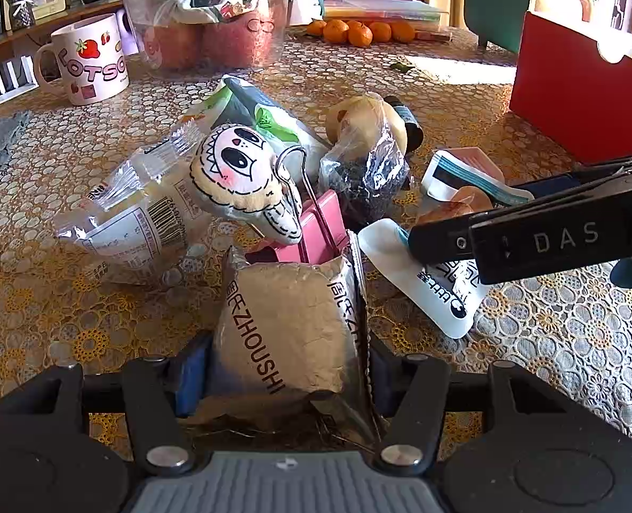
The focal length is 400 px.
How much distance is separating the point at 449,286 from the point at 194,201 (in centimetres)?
11.2

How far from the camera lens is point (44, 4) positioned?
4.044 ft

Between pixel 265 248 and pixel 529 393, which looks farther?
pixel 265 248

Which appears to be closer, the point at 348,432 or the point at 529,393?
the point at 529,393

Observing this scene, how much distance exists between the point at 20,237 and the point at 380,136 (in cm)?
24.6

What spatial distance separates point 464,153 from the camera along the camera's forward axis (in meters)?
0.274

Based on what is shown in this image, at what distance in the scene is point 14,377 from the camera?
15.0 centimetres

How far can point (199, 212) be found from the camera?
15.8 centimetres

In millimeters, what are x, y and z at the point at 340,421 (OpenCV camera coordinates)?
(8, 50, 113)

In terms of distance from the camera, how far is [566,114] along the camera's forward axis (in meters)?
0.293

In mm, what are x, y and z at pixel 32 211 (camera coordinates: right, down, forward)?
(-210, -32, 242)

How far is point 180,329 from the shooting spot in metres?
0.178

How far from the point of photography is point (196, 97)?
1.220 feet

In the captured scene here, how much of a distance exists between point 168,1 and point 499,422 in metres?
0.462

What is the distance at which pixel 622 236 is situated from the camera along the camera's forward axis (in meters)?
0.090

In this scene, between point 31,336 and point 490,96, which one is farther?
point 490,96

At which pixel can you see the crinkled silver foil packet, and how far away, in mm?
[290,325], 126 mm

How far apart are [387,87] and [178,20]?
240mm
